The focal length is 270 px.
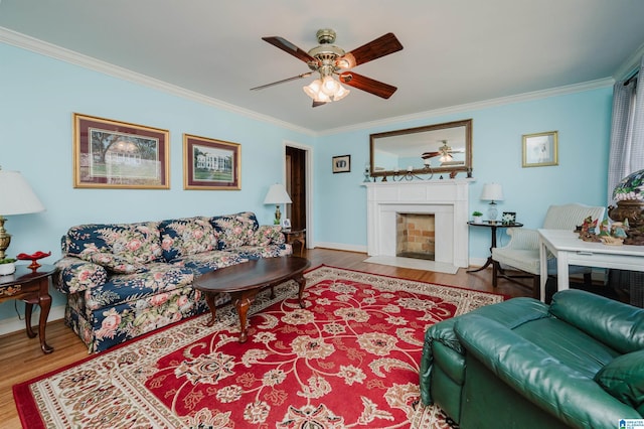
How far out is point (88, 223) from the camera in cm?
276

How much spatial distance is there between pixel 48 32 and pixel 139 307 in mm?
2438

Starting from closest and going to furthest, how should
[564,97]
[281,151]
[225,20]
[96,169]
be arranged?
[225,20], [96,169], [564,97], [281,151]

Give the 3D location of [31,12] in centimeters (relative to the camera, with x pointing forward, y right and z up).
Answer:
(203, -219, 152)

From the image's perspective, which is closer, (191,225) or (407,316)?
(407,316)

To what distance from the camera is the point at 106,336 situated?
201 cm

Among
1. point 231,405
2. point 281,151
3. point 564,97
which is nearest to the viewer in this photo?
point 231,405

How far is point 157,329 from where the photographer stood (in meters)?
2.30

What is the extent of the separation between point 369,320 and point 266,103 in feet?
10.9

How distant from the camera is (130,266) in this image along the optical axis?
2357 mm

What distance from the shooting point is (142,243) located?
9.06 ft

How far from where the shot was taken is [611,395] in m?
0.74

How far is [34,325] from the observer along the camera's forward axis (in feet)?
7.83

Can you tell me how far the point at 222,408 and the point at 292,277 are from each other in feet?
3.91

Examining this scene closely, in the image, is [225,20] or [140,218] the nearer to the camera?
[225,20]

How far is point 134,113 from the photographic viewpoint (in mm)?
3068

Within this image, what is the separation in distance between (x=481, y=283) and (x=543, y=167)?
190cm

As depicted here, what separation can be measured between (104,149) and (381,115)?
12.9 ft

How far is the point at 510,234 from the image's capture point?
336cm

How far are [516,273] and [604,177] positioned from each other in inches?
63.0

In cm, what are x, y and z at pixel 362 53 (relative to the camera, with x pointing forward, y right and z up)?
(200, 30, 120)

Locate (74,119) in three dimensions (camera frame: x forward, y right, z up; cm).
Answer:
(264, -243, 94)

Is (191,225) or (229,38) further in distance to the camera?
(191,225)
